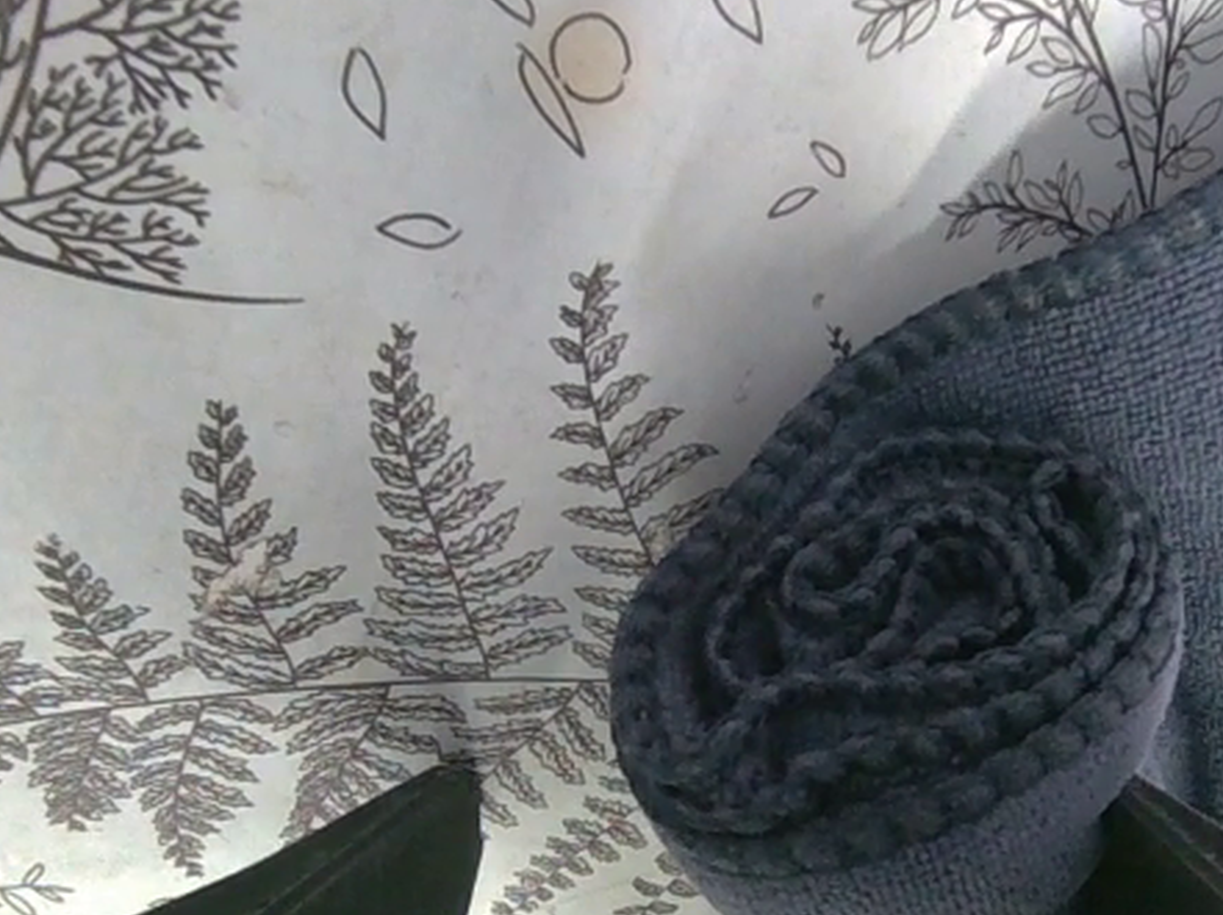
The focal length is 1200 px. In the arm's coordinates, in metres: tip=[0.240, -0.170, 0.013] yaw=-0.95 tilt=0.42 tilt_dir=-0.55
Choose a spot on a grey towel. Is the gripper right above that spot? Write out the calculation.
Grey towel: pixel (1149, 530)
Going straight down, the gripper lands at: (769, 788)
Offset right in the image ≈ 0.039 m
Offset up in the image ≈ 0.037 m
Image right, in the arm's axes = (cos(yaw), sin(yaw)) = (cos(-0.95), sin(-0.95)) = (0.582, -0.813)
Image up, in the arm's axes = (-sin(yaw), cos(yaw)) = (0.813, 0.582)
Move = offset right × image right + offset up × image up = 0.039 × (0.582, -0.813) + 0.037 × (0.813, 0.582) = (0.053, -0.010) m
New position = tip + move = (0.240, -0.170) + (0.053, -0.010) = (0.293, -0.180) m
Distance to move = √(0.053² + (-0.010)²) = 0.054 m
Lined up (within 0.02 m)? 0.054 ≥ 0.02, so no
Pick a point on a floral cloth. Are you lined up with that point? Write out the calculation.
Floral cloth: pixel (226, 314)
Going straight down, the gripper lands at: (769, 788)
Offset right in the image ≈ -0.045 m
Offset up in the image ≈ 0.064 m
Image right, in the arm's axes = (cos(yaw), sin(yaw)) = (cos(-0.95), sin(-0.95)) = (0.582, -0.813)
Image up, in the arm's axes = (-sin(yaw), cos(yaw)) = (0.813, 0.582)
Move = offset right × image right + offset up × image up = -0.045 × (0.582, -0.813) + 0.064 × (0.813, 0.582) = (0.026, 0.074) m
New position = tip + move = (0.240, -0.170) + (0.026, 0.074) = (0.266, -0.096) m
Distance to move = √(0.026² + 0.074²) = 0.078 m
Lined up (within 0.02 m)? 0.078 ≥ 0.02, so no
